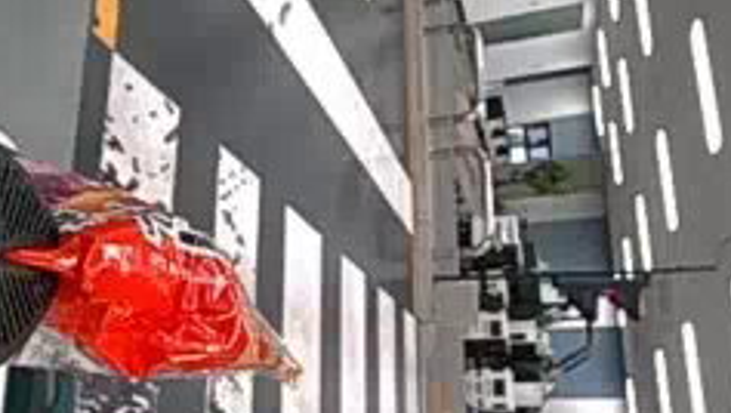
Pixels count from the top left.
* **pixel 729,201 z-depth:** 612.6 centimeters
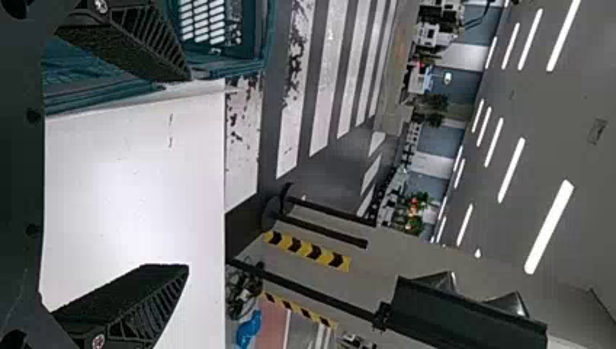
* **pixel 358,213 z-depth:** 747.8 centimeters
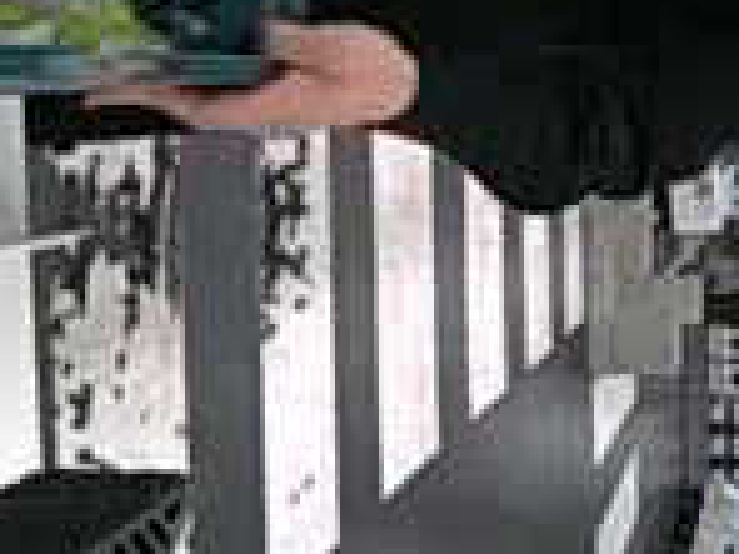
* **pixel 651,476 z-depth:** 952.4 centimeters
